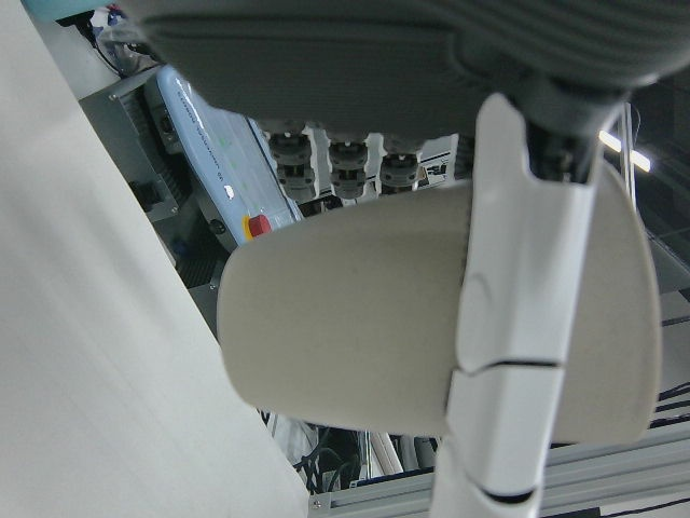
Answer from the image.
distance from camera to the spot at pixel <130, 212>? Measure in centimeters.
35.5 cm

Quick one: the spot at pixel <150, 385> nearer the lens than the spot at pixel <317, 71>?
Nope

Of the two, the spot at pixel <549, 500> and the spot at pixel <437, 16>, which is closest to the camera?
The spot at pixel <437, 16>

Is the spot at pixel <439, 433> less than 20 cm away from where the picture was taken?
Yep

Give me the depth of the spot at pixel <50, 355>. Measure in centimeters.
25.3 cm

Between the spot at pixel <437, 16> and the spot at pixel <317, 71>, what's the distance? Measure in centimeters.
2.2 cm

